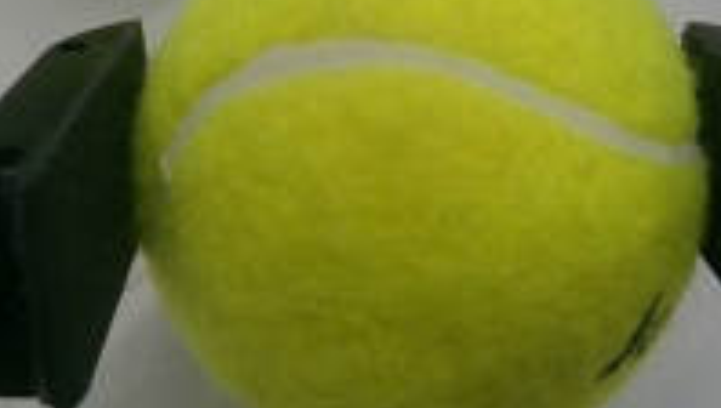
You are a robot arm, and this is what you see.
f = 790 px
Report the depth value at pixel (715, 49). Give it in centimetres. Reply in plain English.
9.8 cm or so.
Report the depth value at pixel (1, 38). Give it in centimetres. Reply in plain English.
14.7 cm or so.
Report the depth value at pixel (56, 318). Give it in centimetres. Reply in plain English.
8.0 cm or so.
